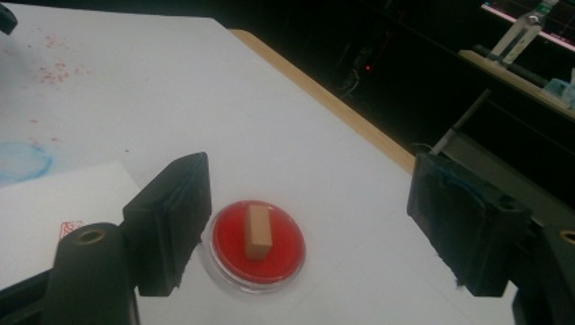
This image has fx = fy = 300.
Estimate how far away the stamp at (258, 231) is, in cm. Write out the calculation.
Actual span ≈ 3.9 cm
Edge pixels: (258, 206), (258, 259)
Span in the image = 259 − 206 = 53 px
Distance = focal length × actual span ÷ span in the image = 300 × 3.9 ÷ 53 = 22.1 cm
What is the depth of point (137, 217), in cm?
6.3
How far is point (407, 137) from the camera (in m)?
1.735
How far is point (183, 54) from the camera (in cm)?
44.8
